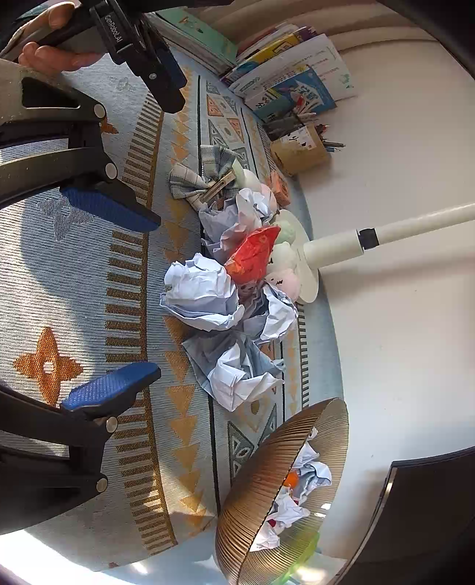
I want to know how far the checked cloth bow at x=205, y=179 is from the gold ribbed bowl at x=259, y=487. approximately 283 mm
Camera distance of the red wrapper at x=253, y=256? approximately 156 mm
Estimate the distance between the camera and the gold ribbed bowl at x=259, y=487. approximately 119 mm
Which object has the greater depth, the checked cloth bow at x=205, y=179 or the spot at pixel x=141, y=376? the checked cloth bow at x=205, y=179
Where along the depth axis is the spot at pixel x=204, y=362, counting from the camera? approximately 167 mm
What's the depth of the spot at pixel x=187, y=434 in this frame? approximately 156 mm
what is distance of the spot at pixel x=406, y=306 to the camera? approximately 286 mm
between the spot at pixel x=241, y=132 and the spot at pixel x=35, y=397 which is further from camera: the spot at pixel x=241, y=132
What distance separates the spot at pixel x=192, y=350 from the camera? approximately 164 mm
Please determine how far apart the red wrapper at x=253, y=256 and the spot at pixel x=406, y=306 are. approximately 335 mm
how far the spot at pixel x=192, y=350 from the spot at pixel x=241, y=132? approximately 401 mm
